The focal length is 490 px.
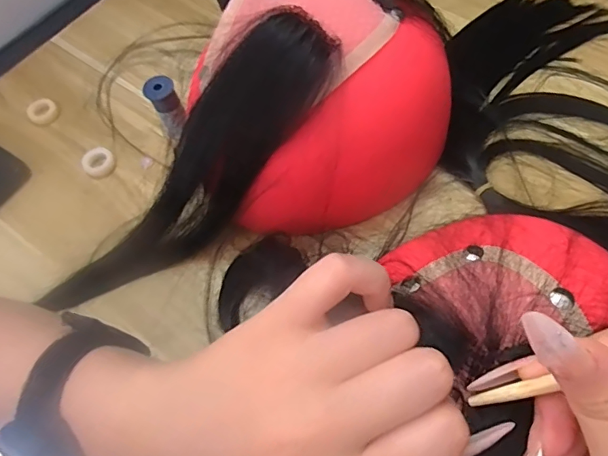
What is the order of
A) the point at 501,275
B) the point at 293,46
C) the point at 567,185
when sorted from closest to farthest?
the point at 501,275 → the point at 293,46 → the point at 567,185

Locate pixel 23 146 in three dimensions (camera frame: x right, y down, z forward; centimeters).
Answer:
(-23.0, -6.8, 42.6)

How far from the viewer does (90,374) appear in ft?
0.718

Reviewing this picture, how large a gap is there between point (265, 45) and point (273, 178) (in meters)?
0.073

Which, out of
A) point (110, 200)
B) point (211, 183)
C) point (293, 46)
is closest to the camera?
point (293, 46)

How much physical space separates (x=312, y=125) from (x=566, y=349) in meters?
0.183

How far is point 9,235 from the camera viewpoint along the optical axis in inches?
15.31

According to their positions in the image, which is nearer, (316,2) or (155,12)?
(316,2)

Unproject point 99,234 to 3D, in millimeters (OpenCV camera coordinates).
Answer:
(-148, 5, 372)

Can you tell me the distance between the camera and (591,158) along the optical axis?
34.9 cm

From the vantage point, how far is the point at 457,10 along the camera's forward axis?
42.2 centimetres

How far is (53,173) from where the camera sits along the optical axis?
40.4cm

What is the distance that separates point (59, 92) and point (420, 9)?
0.314 m

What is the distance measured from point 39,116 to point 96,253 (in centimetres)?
14.6

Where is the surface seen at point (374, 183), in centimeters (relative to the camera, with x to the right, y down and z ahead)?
(4.5, -2.8, 30.0)

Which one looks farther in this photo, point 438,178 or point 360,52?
point 438,178

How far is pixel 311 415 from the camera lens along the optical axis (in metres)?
0.158

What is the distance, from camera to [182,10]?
1.535ft

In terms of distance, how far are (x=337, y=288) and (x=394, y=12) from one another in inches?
7.49

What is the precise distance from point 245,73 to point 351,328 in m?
0.161

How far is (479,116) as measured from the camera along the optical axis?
372 mm

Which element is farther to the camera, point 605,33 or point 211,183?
point 605,33

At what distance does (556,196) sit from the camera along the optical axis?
33.6cm
